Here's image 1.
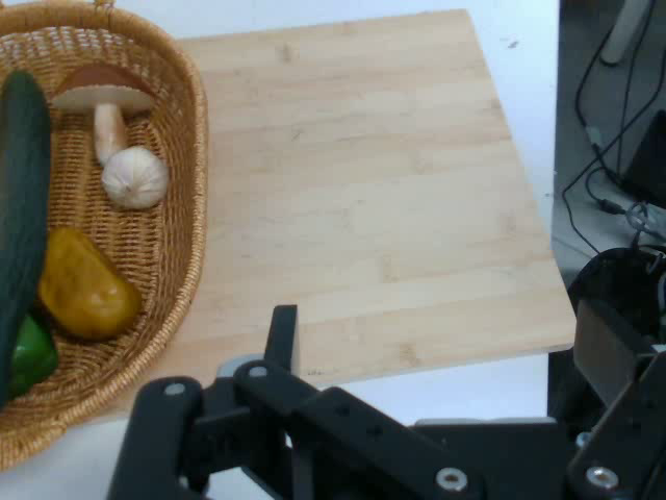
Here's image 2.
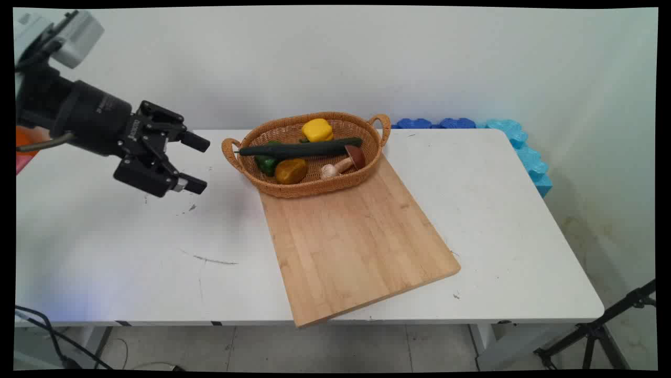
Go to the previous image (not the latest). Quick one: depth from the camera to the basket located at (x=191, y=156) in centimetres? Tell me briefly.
I'd say 49.7cm.
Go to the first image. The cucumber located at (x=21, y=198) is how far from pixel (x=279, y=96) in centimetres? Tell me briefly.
Roughly 23.7cm.
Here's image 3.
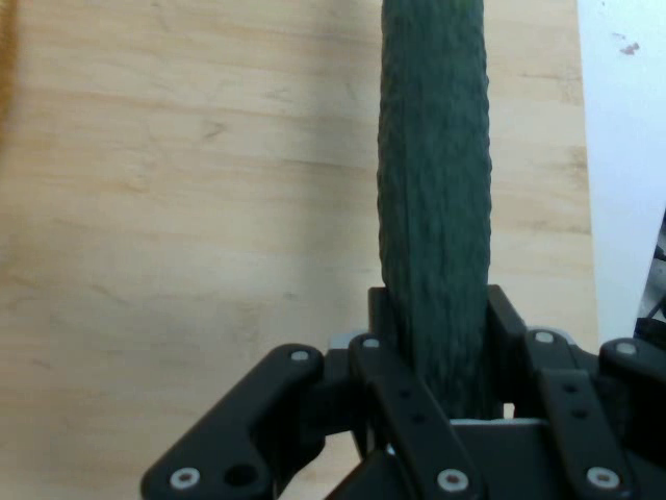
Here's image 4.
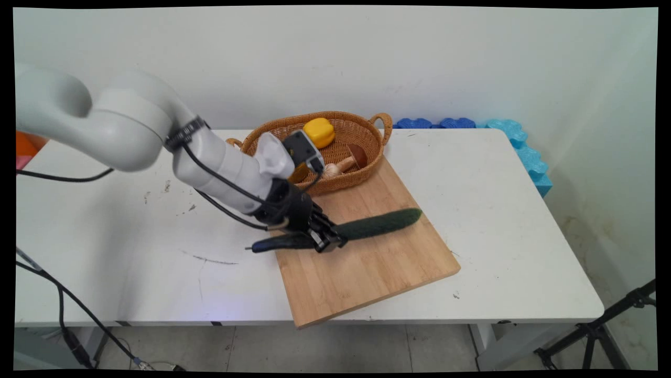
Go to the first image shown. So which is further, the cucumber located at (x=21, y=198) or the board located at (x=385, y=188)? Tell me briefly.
The board is deeper.
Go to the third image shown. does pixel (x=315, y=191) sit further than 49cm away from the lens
nope
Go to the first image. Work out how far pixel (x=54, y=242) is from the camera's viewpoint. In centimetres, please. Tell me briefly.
Estimated at 45.3cm.
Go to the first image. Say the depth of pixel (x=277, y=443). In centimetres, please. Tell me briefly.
Estimated at 12.9cm.
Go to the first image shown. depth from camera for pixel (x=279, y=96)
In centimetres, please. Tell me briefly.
Somewhere near 57.6cm.
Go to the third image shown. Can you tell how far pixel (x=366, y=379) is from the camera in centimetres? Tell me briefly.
Somewhere near 12.8cm.
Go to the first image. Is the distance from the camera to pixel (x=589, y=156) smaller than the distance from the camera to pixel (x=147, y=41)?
nope
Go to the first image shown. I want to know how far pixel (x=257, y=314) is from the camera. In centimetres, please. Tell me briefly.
About 47.9cm from the camera.
